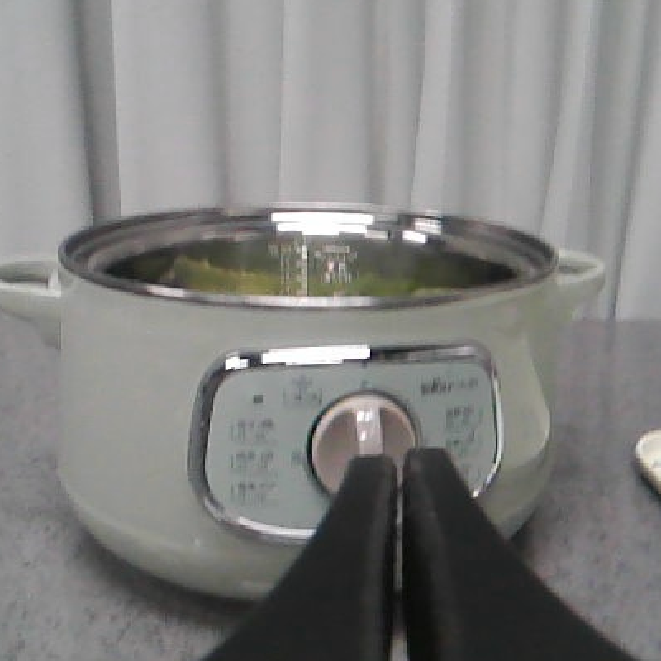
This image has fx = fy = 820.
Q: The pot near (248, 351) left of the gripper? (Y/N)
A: Y
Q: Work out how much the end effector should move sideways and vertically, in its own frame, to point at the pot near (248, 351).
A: 49 millimetres left and 53 millimetres down.
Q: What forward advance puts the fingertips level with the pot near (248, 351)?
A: About 167 millimetres.
